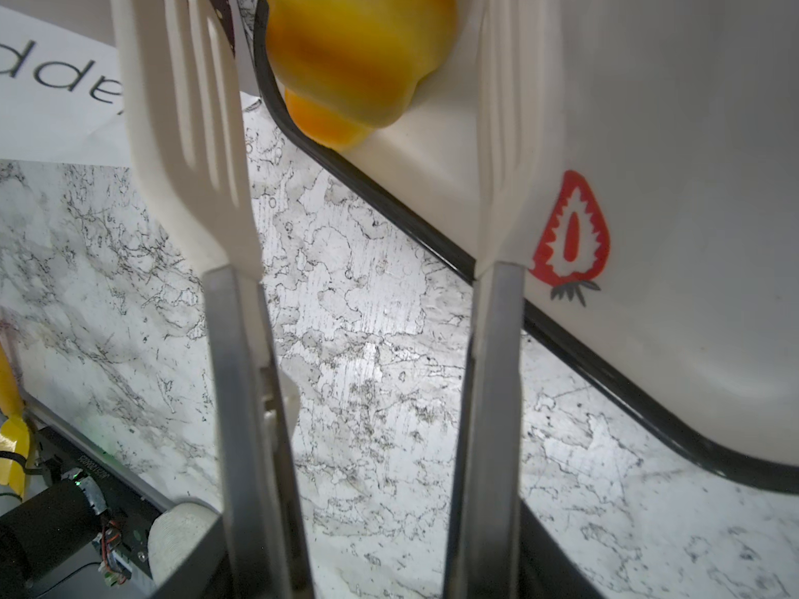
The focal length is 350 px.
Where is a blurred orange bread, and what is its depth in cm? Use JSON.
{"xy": [356, 51], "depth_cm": 11.2}
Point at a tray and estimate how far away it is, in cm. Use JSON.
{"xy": [704, 143], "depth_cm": 10.9}
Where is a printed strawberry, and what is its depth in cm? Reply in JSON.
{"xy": [569, 232], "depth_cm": 12.9}
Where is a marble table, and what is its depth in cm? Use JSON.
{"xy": [372, 328], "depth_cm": 17.8}
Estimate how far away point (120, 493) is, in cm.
32.0
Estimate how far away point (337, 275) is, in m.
0.181
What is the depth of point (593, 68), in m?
0.117
